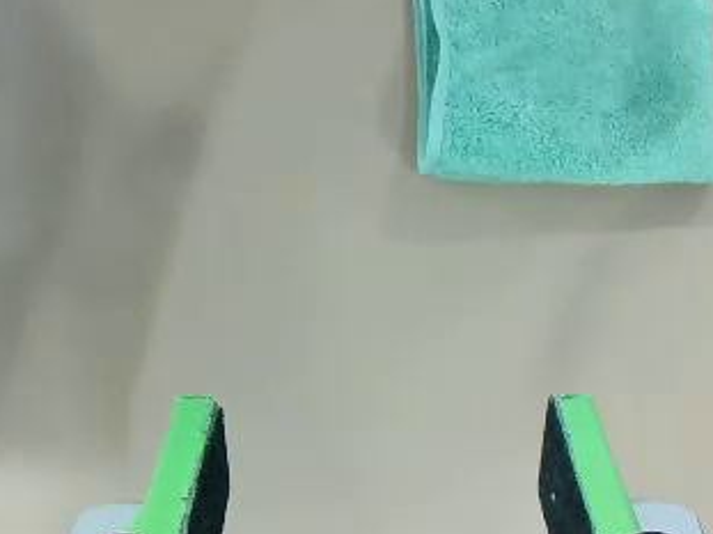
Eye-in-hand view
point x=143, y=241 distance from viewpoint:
19.5 inches.
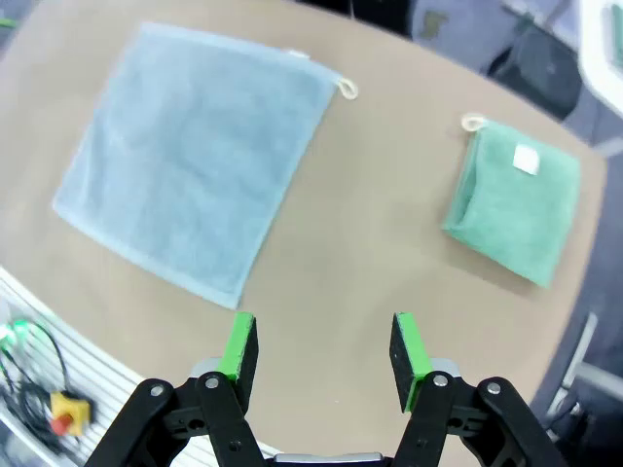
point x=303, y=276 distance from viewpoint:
17.0 inches.
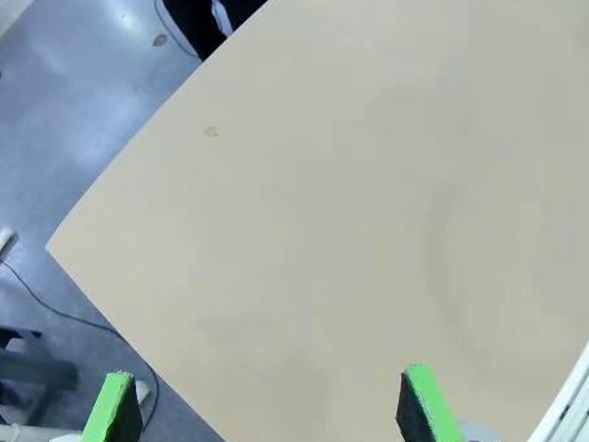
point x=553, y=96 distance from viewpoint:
19.7 inches.
